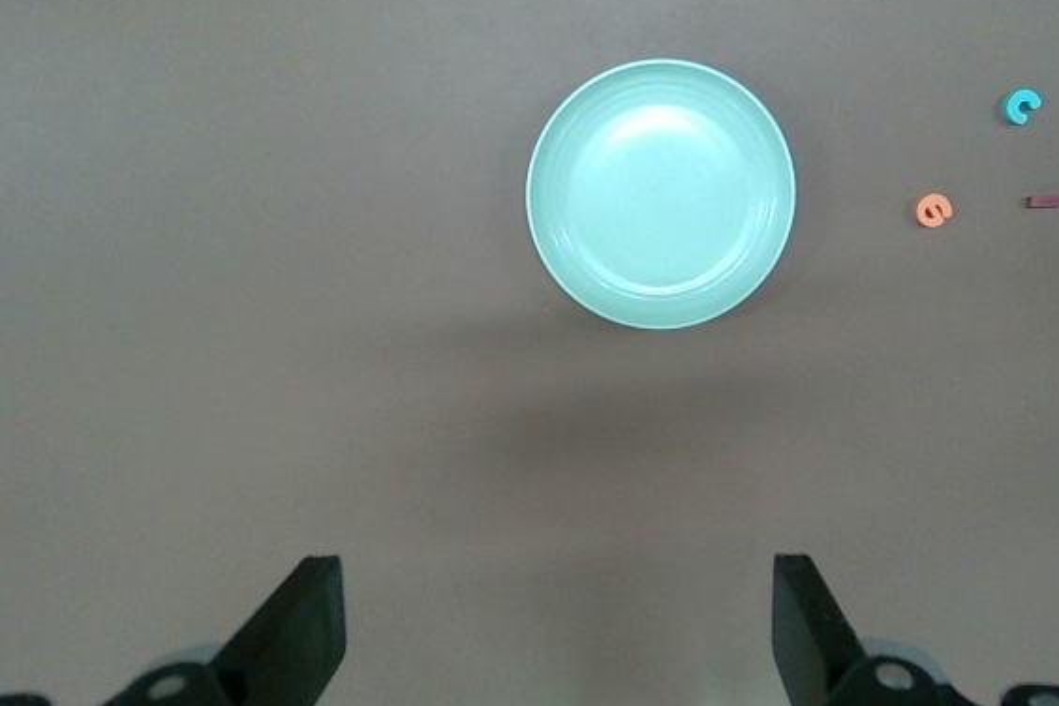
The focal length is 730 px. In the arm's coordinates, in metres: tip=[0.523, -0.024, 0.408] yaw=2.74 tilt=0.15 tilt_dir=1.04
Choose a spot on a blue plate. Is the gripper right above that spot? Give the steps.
Blue plate: pixel (661, 188)
Going straight down, the gripper lands at: (603, 250)
Error right in the picture ≈ 0.045 m
Error up in the picture ≈ 0.046 m
Picture right, in the arm's axes = (cos(yaw), sin(yaw)) = (cos(2.74), sin(2.74)) = (-0.920, 0.391)
Picture up, in the arm's axes = (-sin(yaw), cos(yaw)) = (-0.391, -0.920)
Move = error right × picture right + error up × picture up = 0.045 × (-0.920, 0.391) + 0.046 × (-0.391, -0.920) = (-0.059, -0.025) m
Target = tip + move = (0.523, -0.024) + (-0.059, -0.025) = (0.464, -0.049) m
Length of the move = √((-0.059)² + (-0.025)²) = 0.064 m
Lined up (within 0.02 m)? 0.064 ≥ 0.02, so no
